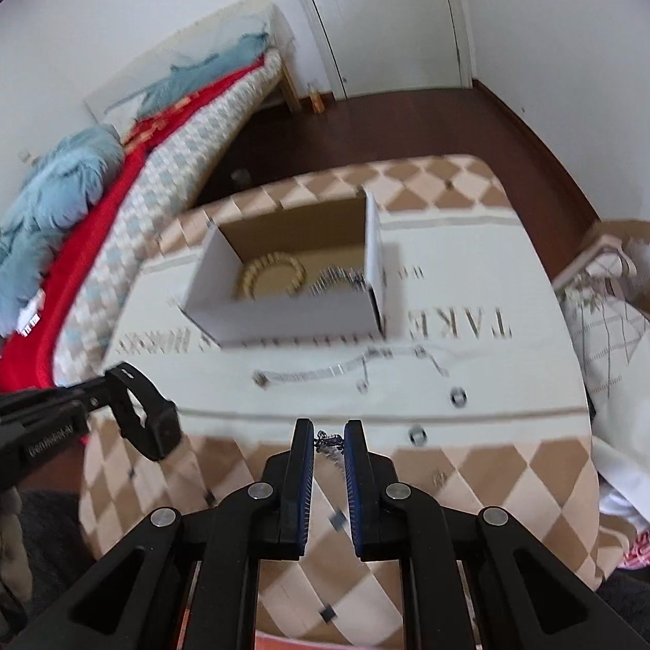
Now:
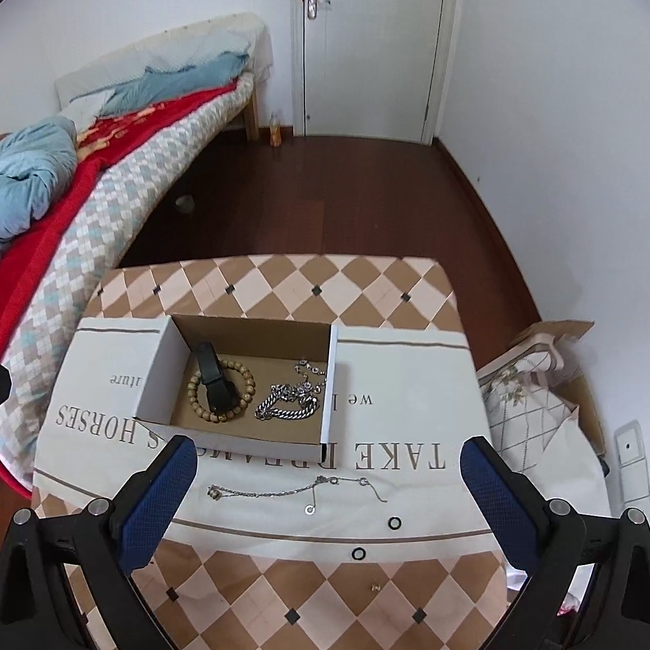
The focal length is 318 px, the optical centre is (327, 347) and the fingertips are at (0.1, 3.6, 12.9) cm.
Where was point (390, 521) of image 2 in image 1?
[453, 395]
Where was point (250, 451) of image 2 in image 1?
[297, 333]
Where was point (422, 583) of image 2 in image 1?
[496, 474]
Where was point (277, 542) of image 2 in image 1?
[325, 428]
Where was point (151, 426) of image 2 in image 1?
[201, 320]
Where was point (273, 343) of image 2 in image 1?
[317, 229]
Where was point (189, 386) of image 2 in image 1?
[242, 291]
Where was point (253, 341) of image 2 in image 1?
[297, 232]
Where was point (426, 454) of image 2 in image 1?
[488, 319]
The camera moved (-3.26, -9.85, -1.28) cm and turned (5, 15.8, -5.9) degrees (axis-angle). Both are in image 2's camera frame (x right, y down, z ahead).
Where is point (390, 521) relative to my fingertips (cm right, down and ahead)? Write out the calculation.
In image 1: (453, 395)
Lens distortion: too large to triangulate
Depth ≈ 26.6 cm
Right of the camera ≈ 5.9 cm
Down from the camera ≈ 16.5 cm
Offset = (right, down, depth) − fingertips = (5.9, 16.5, 26.6) − (0.1, 3.6, 12.9) = (5.8, 12.9, 13.7) cm
Between the fingers? no
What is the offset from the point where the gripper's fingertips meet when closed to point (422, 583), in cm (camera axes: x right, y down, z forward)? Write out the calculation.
In image 1: (496, 474)
Lens distortion: too large to triangulate
Depth ≈ 23.0 cm
Right of the camera ≈ 9.0 cm
Down from the camera ≈ 22.4 cm
Offset = (right, down, depth) − fingertips = (9.0, 22.4, 23.0) − (0.1, 3.6, 12.9) = (8.9, 18.8, 10.1) cm
Between the fingers? no
